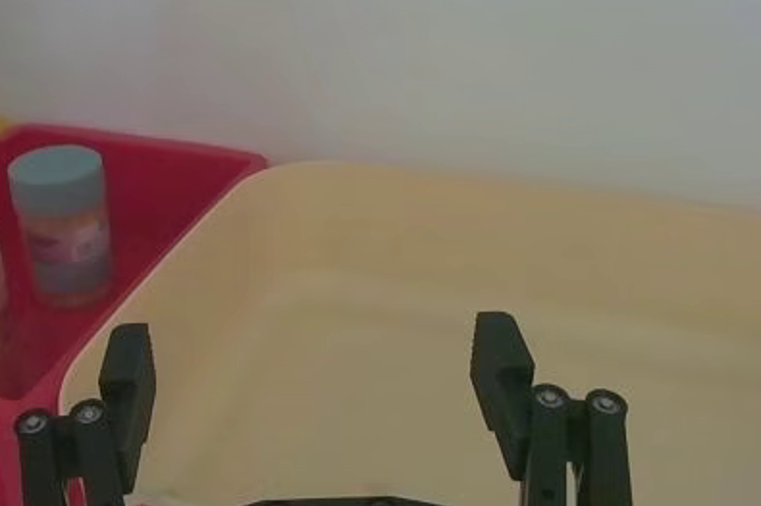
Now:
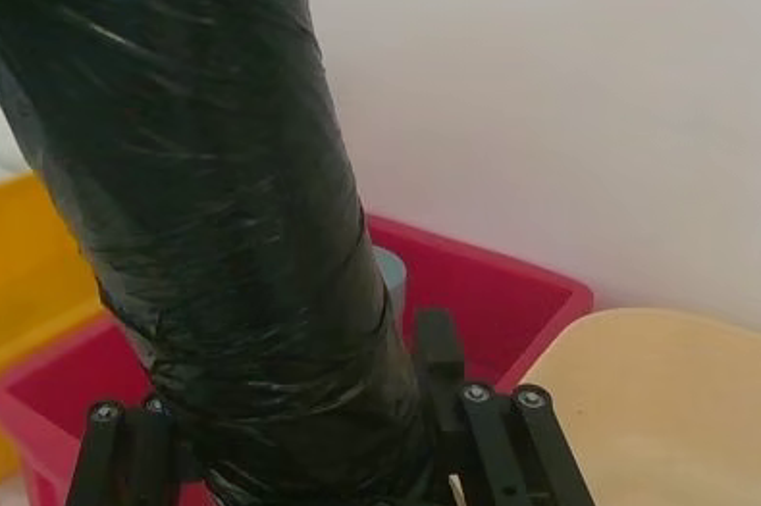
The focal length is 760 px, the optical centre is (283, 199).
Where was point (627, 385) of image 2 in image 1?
[293, 226]
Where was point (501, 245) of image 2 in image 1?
[187, 134]
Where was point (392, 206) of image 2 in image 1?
[89, 116]
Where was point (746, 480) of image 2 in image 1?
[389, 282]
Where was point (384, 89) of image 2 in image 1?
[63, 7]
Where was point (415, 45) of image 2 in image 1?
out of view
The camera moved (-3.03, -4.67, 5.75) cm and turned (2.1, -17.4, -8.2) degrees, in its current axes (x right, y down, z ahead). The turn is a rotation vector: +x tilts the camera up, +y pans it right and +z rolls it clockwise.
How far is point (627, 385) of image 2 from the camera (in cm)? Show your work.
Same point in image 1: (293, 226)
Lens distortion: small
Corrected for the turn = (293, 226) rotated by (-2.1, 17.4, 8.2) degrees = (525, 275)
Disparity in y = 275 - 385 = -110 px
Pixels from centre = 275 - 199 = 76 px
Depth = (focal length * move down - pixels from centre * move ahead) / disparity = (760 * (-4.67) - 76 * 5.75) / (-110) = (-3549.2 - 437) / (-110) = -3986.2 / (-110) = 36.2 cm
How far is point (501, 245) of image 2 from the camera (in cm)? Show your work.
Same point in image 1: (187, 134)
Lens distortion: small
Corrected for the turn = (187, 134) rotated by (-2.1, 17.4, 8.2) degrees = (427, 165)
Disparity in y = 165 - 245 = -80 px
Pixels from centre = 165 - 199 = -34 px
Depth = (focal length * move down - pixels from centre * move ahead) / disparity = (760 * (-4.67) - (-34) * 5.75) / (-80) = (-3549.2 - (-195.5)) / (-80) = -3353.7 / (-80) = 41.9 cm
